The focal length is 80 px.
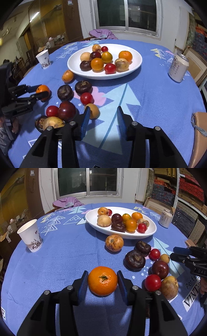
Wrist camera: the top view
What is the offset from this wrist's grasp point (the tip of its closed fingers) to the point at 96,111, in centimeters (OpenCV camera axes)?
(-1.4, 0.4, 0.7)

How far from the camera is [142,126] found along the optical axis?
70mm

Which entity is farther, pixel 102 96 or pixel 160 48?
pixel 160 48

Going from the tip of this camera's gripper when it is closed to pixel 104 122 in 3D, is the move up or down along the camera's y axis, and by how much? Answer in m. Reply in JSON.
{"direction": "down", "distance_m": 0.027}

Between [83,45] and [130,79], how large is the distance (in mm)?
427

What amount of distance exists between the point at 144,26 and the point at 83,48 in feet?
4.268

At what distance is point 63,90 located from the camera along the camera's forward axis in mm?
173

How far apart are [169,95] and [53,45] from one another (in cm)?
153.1

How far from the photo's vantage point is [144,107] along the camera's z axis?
0.492 ft

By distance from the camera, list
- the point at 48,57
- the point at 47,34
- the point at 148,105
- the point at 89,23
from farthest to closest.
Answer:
the point at 47,34
the point at 89,23
the point at 48,57
the point at 148,105

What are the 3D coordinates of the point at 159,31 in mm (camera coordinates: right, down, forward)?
(909, -929, 813)

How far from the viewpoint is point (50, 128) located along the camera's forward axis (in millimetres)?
63

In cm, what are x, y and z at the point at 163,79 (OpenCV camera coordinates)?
(18.8, -2.7, 20.2)

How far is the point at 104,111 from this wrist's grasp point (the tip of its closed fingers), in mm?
27

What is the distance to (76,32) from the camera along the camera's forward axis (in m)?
1.056

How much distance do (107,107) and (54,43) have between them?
1574mm

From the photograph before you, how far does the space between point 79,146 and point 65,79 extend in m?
0.168

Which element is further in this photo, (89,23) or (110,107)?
(89,23)

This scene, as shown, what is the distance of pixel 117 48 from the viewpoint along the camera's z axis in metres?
0.325

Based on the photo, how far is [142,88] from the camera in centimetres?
18.7

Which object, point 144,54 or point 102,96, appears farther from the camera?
point 144,54

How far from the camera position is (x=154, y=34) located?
91.7cm

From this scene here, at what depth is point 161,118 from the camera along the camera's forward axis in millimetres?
126

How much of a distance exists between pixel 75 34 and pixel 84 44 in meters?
0.904

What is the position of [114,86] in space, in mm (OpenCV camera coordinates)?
(25, -4, 198)

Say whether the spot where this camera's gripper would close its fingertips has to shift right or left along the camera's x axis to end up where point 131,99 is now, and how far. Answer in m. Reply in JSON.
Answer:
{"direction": "right", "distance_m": 0.060}

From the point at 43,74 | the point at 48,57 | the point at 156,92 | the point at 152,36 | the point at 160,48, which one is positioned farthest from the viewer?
the point at 152,36
